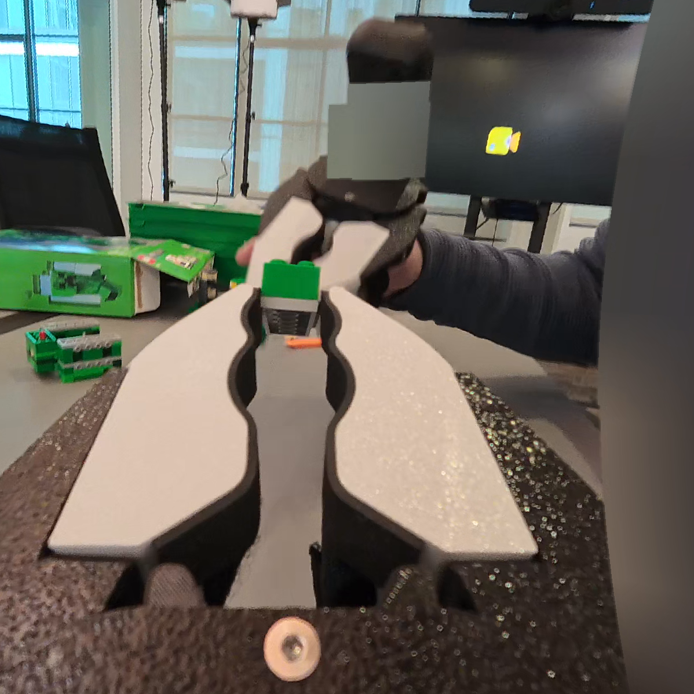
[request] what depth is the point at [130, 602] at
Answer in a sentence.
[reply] It's roughly 2.4 in from the lens.
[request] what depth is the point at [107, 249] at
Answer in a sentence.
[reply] It's roughly 21.5 in from the lens.
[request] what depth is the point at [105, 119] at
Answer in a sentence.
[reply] It's roughly 153.1 in from the lens.
